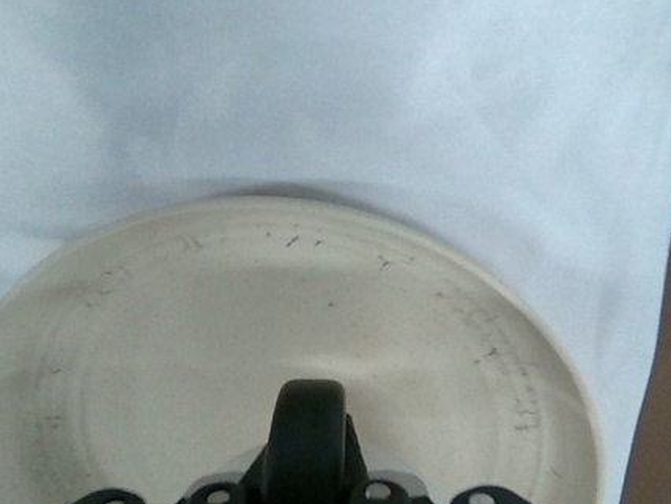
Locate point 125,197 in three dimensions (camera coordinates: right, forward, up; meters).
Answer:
(-0.069, 0.202, 0.018)

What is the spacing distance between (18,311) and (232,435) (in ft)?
0.297

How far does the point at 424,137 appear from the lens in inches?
7.30

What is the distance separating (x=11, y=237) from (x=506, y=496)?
0.593 ft

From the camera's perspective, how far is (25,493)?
24.4cm

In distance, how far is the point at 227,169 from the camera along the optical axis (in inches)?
7.68

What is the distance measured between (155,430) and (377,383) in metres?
0.090

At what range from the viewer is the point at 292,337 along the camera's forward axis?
21.8 cm

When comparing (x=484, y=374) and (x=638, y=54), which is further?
(x=484, y=374)

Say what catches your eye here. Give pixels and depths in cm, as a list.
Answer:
- gray plate [163,364]: 22.8 cm

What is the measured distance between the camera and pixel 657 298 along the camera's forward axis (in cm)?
20.6

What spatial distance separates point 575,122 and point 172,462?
0.196 meters

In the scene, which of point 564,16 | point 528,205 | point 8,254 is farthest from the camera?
point 8,254

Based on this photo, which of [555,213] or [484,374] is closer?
[555,213]

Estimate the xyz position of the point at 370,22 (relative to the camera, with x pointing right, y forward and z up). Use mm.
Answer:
(10, 173, 66)

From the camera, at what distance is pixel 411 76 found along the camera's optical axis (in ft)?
0.585

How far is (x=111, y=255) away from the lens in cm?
19.6

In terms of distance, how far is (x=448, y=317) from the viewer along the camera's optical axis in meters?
0.207
